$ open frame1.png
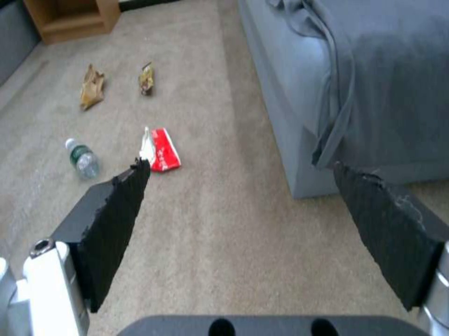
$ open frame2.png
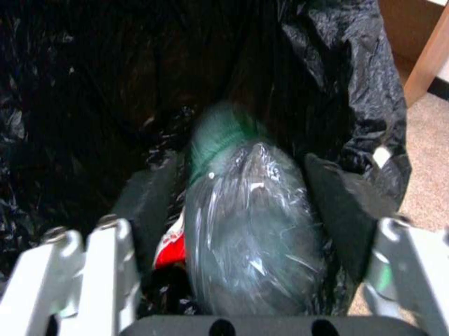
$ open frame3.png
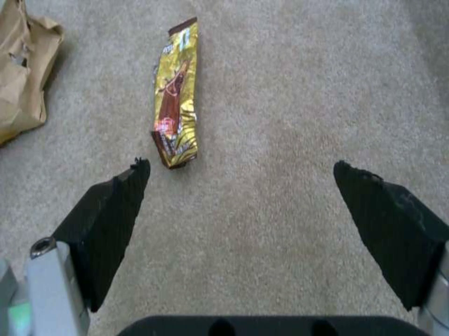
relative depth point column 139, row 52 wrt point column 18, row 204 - 10.1 centimeters
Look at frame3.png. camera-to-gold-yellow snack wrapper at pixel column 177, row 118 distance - 27.6 centimeters
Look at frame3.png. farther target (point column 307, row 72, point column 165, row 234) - point column 307, row 72
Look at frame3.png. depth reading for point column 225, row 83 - 32.8 centimeters
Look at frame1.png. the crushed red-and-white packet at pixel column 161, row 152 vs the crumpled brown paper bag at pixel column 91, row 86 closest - the crushed red-and-white packet
